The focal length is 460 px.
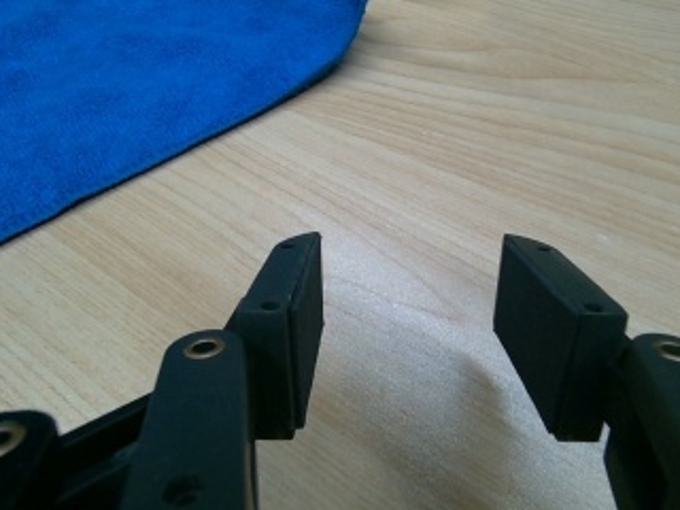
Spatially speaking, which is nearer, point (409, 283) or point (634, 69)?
point (409, 283)

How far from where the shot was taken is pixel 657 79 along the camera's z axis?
0.587 feet

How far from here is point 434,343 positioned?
12.5 centimetres

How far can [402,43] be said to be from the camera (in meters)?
0.21

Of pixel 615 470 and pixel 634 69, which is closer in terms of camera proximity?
pixel 615 470

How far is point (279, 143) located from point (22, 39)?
0.501ft

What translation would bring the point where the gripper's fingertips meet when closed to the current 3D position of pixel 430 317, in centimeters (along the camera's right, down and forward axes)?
(0.9, 1.1, 1.8)

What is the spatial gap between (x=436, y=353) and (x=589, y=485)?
4.6 centimetres

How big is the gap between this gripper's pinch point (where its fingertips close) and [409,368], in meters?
0.03

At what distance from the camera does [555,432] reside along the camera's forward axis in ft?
0.25

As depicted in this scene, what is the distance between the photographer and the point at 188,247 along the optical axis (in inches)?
5.95

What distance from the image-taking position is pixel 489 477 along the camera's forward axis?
0.343 ft

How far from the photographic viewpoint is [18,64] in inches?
8.60

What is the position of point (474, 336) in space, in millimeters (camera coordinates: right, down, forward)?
(37, 22, 124)

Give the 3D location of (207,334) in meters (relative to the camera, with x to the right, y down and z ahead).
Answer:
(-0.020, 0.012, 0.072)

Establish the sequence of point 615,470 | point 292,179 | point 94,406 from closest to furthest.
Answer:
1. point 615,470
2. point 94,406
3. point 292,179

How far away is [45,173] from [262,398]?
143 mm

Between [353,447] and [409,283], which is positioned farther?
[409,283]

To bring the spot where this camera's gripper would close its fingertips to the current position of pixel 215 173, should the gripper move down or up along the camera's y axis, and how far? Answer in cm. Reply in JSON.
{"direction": "up", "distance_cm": 3.6}

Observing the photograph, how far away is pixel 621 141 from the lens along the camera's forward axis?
0.526 ft

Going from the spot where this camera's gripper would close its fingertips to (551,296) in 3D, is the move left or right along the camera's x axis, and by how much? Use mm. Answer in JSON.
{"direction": "right", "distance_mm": 18}

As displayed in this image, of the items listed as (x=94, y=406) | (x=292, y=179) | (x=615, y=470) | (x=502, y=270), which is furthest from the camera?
(x=292, y=179)

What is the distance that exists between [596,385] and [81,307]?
0.447 ft

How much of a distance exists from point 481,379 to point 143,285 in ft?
0.33

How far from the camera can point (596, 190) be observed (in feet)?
0.49

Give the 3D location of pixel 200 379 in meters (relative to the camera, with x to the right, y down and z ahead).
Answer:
(-0.018, 0.016, 0.062)

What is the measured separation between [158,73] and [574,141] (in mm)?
175
